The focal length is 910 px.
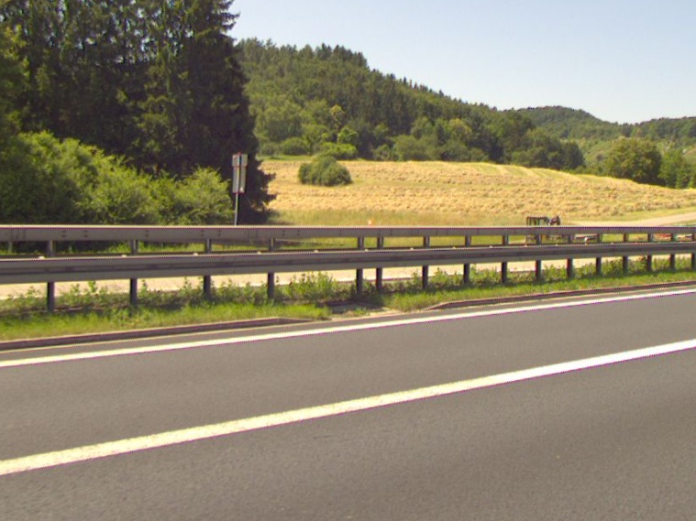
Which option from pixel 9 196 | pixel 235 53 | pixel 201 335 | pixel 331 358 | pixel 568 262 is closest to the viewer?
pixel 331 358

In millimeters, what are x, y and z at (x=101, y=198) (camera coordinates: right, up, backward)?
(-8429, 2024, -30429)

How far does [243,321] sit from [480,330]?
3.31 meters

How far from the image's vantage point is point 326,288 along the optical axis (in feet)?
53.5

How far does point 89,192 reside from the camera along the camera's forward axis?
30324 millimetres

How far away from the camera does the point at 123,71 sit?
5966 centimetres

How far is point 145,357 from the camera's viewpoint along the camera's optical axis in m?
9.80

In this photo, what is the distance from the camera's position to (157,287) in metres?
14.1

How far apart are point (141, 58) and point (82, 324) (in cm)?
4901

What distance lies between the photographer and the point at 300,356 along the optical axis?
392 inches

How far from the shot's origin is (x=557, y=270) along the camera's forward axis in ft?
72.8

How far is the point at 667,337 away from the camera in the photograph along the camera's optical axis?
11973 millimetres

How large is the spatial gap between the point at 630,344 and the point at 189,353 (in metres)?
5.26

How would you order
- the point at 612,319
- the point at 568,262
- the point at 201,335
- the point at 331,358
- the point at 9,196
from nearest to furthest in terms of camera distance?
the point at 331,358
the point at 201,335
the point at 612,319
the point at 568,262
the point at 9,196

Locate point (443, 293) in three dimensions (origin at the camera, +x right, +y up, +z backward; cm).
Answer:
(168, -56, -1651)

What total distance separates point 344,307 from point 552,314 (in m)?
3.51

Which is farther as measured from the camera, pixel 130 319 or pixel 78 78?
pixel 78 78

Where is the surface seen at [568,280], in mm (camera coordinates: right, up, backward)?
(4592, -396, -19506)

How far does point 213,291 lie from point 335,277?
3.24m

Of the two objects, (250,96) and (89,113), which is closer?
(89,113)

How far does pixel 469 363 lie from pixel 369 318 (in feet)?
13.9

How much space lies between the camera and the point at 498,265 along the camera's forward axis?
2082cm

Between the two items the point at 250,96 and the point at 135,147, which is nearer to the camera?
the point at 135,147
